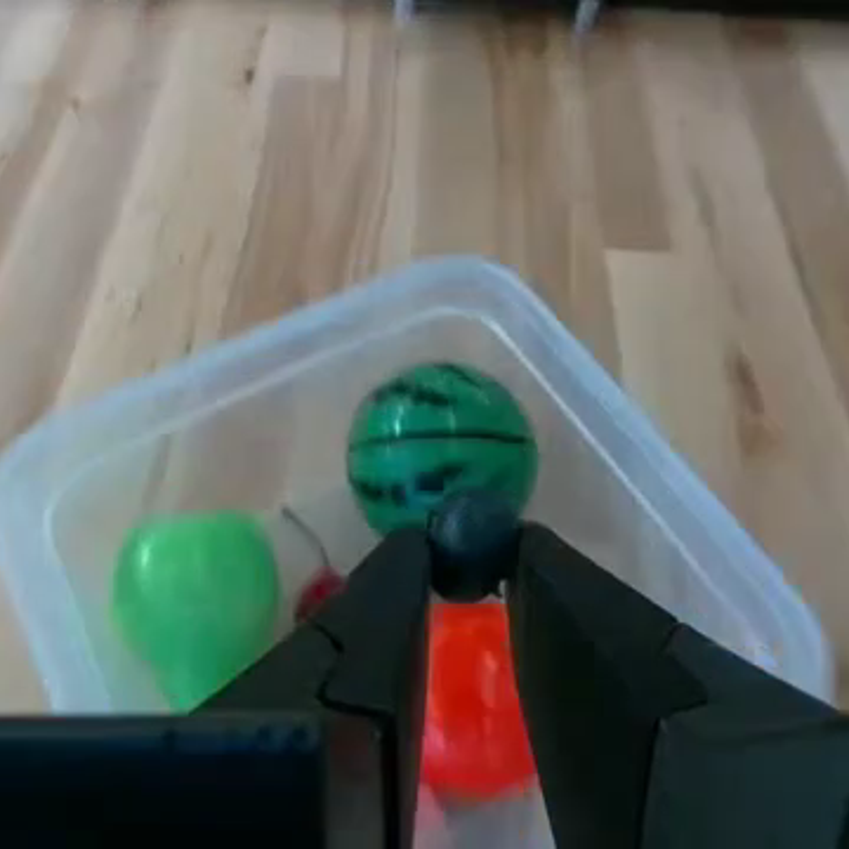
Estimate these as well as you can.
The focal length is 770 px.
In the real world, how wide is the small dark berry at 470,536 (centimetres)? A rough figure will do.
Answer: About 1 cm.
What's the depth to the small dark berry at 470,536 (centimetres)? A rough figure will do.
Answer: About 10 cm.
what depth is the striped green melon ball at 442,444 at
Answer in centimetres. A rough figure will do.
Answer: About 22 cm.
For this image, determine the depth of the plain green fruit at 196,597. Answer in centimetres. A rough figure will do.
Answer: About 21 cm.
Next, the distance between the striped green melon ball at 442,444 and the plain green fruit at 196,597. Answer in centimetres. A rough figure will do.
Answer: About 8 cm.
